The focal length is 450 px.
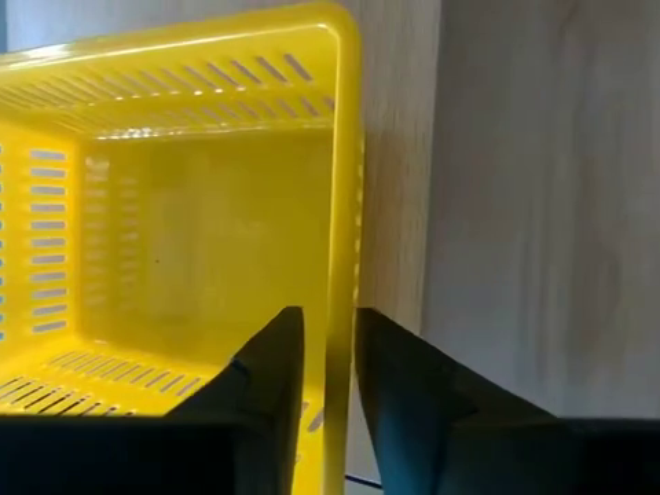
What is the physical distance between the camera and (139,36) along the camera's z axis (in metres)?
0.107

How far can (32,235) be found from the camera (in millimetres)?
170

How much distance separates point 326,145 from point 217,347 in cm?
8.8

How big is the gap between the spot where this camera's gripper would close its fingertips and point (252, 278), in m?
0.066

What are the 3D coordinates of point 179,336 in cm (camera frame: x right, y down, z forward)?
(-6.2, 3.6, 17.7)

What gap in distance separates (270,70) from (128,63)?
0.038 metres

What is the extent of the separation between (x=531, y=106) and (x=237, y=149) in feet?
0.357

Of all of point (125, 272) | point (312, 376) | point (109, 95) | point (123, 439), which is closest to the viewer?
point (123, 439)

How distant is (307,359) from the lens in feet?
0.523

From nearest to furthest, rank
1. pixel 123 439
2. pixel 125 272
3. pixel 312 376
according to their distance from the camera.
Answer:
pixel 123 439 → pixel 312 376 → pixel 125 272

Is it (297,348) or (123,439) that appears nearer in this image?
(123,439)

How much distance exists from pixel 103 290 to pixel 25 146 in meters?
0.066

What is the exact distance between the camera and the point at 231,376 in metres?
0.069

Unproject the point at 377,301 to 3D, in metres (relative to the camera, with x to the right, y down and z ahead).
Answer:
(0.017, 0.020, 0.163)

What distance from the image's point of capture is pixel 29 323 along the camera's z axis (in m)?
0.171

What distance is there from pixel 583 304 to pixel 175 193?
0.523 feet

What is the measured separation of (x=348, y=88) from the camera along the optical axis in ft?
0.289

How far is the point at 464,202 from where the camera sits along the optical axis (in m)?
0.176

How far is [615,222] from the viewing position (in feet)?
0.527

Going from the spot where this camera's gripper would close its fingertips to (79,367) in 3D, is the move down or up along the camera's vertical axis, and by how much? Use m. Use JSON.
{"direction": "down", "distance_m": 0.029}

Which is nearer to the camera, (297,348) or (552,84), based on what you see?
(297,348)

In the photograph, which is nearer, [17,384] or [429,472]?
[429,472]

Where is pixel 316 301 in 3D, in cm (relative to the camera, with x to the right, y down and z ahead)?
(-0.5, 2.0, 16.0)

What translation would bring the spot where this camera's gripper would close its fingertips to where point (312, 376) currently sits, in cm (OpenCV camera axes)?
(-0.8, 2.6, 4.8)

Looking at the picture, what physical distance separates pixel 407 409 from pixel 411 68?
11.4cm

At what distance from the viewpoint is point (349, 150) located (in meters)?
0.088

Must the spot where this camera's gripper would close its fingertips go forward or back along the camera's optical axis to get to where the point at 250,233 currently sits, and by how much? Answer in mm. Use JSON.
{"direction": "forward", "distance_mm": 57}
